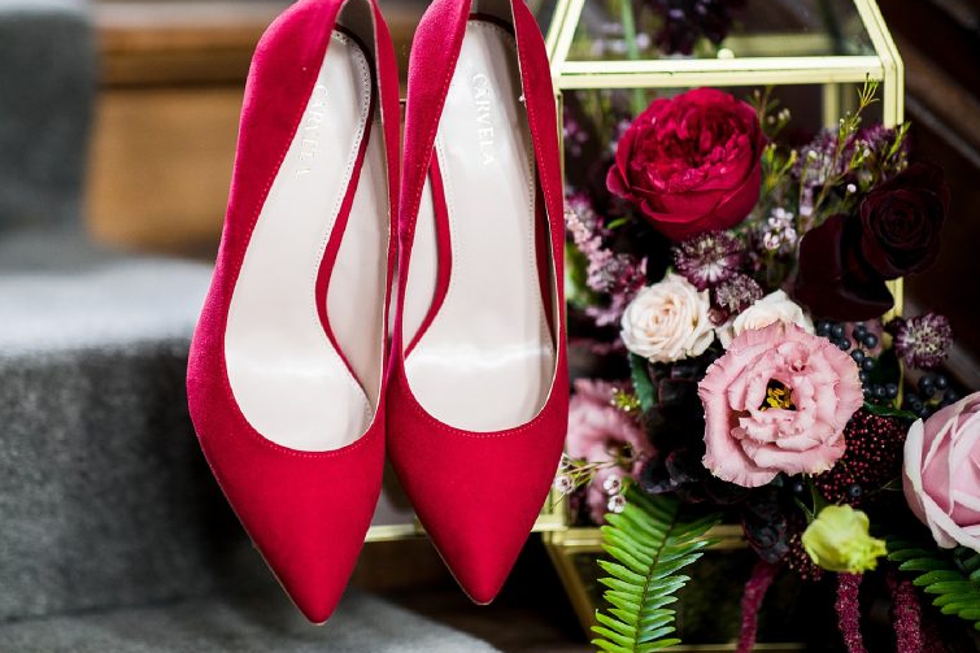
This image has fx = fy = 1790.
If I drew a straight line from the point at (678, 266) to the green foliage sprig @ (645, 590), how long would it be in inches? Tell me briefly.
roughly 4.8 inches
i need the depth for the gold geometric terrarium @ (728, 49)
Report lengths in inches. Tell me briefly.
The depth is 29.4 inches.
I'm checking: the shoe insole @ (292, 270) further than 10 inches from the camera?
Yes
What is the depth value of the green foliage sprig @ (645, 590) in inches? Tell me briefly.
Approximately 24.9 inches.
